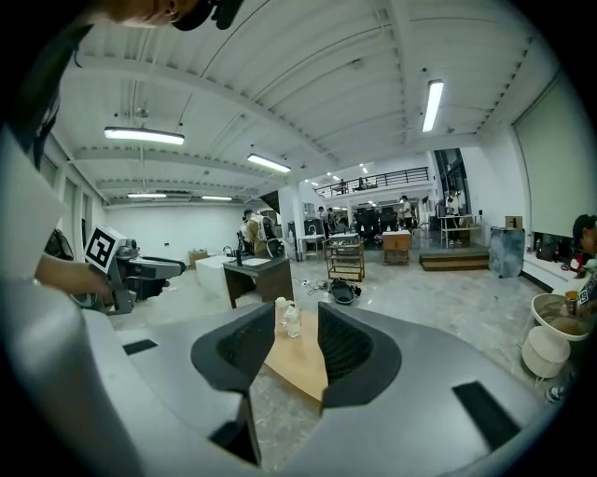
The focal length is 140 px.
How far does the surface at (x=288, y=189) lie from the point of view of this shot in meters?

5.19 m

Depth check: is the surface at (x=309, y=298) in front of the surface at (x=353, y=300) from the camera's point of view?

no

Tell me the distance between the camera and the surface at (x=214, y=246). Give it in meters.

5.56 m

